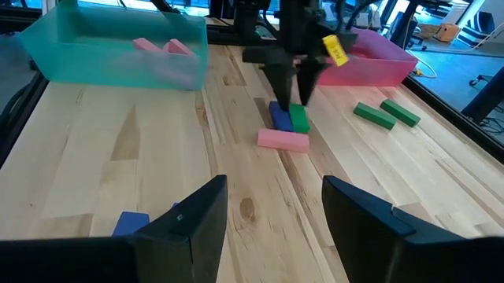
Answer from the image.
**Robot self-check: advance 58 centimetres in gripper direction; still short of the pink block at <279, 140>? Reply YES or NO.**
NO

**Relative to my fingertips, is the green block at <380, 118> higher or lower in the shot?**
higher

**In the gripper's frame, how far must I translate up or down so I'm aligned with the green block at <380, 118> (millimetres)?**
67 down

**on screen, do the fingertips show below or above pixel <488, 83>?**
below

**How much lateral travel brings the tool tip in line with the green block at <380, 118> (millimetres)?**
211 right

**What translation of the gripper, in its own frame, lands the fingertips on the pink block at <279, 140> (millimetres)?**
19 right, 70 down and 244 forward

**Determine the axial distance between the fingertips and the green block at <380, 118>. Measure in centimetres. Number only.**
35.1

